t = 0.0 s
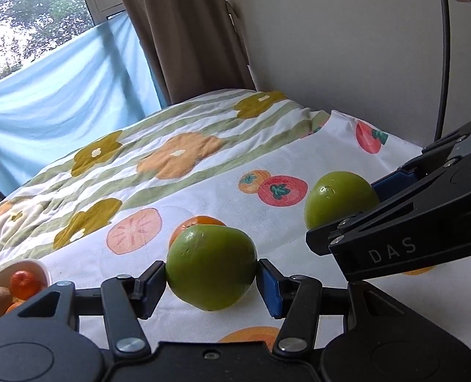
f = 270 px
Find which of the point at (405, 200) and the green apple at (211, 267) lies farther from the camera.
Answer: The green apple at (211, 267).
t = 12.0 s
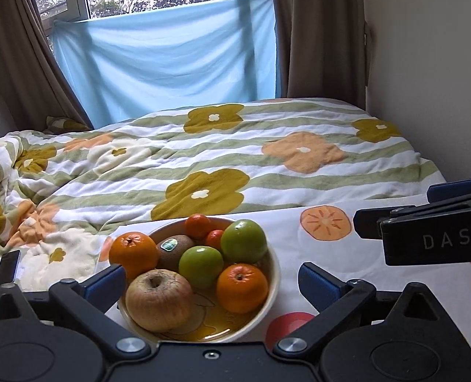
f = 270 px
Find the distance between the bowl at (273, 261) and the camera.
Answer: Approximately 31 centimetres.
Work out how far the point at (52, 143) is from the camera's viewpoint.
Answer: Approximately 108 centimetres.
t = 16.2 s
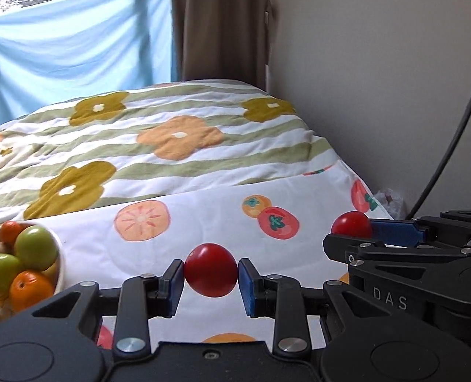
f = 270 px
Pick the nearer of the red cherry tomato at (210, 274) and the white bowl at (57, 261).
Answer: The red cherry tomato.
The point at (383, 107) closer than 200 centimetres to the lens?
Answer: Yes.
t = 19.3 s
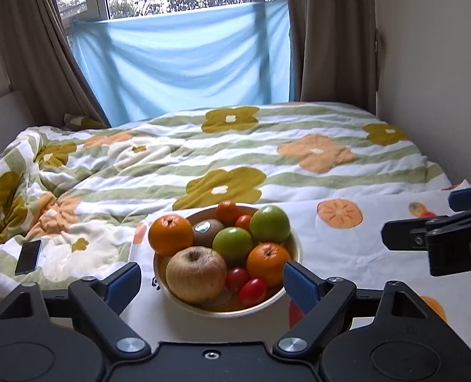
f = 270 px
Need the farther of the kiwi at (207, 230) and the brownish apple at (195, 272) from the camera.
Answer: The kiwi.
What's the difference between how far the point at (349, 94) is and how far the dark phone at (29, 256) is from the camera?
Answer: Approximately 85 centimetres.
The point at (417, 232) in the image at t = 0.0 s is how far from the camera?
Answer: Approximately 7 centimetres.
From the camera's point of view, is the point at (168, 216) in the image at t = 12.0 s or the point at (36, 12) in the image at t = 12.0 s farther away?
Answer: The point at (36, 12) in the image at t = 12.0 s.
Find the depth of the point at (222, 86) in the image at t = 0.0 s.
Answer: Approximately 146 centimetres.
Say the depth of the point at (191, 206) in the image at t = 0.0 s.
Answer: Approximately 34 centimetres.
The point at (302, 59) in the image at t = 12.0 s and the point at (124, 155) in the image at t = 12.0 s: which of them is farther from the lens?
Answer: The point at (302, 59) in the image at t = 12.0 s.
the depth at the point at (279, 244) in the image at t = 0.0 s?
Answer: Approximately 26 centimetres.
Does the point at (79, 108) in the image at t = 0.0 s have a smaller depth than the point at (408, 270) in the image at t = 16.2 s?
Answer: No.
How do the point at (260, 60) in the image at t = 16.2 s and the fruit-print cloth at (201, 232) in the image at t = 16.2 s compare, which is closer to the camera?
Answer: The fruit-print cloth at (201, 232) in the image at t = 16.2 s.
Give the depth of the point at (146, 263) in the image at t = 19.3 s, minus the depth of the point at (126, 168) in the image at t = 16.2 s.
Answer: -35 centimetres.
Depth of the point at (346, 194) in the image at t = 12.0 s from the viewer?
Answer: Approximately 73 centimetres.
